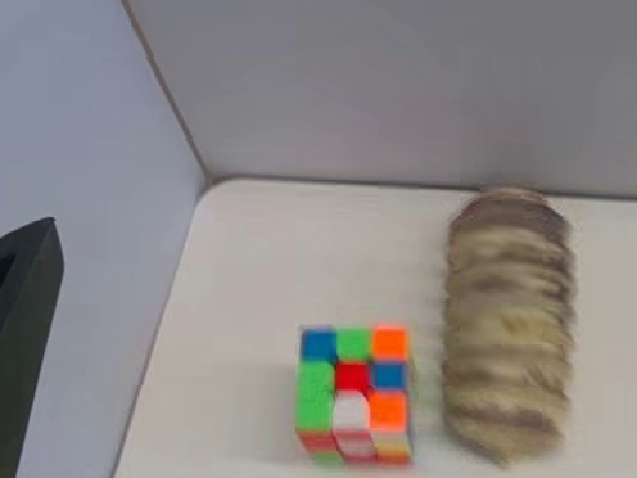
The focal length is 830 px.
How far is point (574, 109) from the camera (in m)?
0.45
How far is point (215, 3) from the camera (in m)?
0.44
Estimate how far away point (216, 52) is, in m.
0.47
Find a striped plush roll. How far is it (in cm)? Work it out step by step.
Location: (507, 324)
Endpoints: (505, 465), (512, 187)
Size in pixels = √((512 - 505)² + (465 - 187)²) = 278 px
Real size ≈ 15.7 cm
Distance from the camera = focal length · real size / size in pixels = 830 · 15.7 / 278 = 46.9 cm
